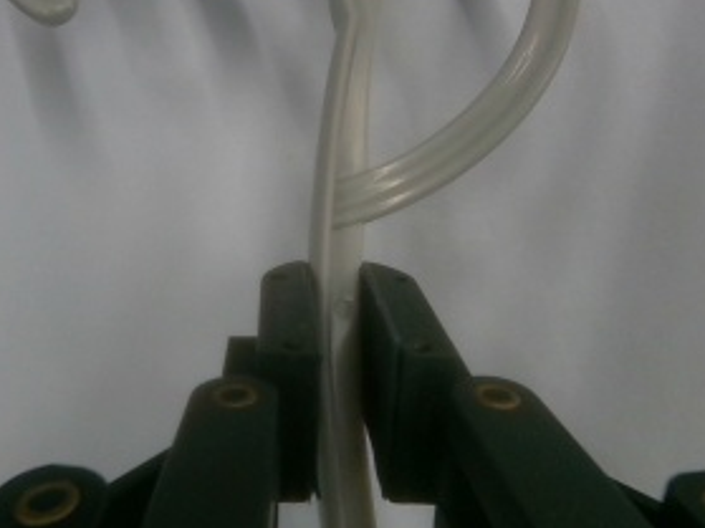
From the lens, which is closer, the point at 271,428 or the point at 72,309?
the point at 271,428

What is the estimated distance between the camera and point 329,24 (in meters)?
0.152

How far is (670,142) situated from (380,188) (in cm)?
9.2

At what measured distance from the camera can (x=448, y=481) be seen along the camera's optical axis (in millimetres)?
69

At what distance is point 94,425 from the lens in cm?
12.7

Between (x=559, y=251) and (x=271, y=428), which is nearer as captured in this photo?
(x=271, y=428)

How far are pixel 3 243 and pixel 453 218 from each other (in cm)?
11.8

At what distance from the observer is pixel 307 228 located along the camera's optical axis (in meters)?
0.139

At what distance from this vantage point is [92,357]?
0.429 ft

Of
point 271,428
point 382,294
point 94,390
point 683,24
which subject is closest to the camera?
point 271,428

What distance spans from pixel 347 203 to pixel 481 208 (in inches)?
2.28

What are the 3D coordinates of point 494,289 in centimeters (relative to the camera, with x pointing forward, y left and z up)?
(13.8, -3.4, -0.6)

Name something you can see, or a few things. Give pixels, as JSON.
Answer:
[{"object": "hanger", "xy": [342, 195]}]

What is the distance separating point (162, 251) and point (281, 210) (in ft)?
0.107

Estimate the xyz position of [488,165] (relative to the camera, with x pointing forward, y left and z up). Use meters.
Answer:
(0.145, -0.034, 0.025)

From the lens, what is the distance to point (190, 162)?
142 mm

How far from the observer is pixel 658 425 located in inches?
5.22

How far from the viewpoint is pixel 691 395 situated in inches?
5.29
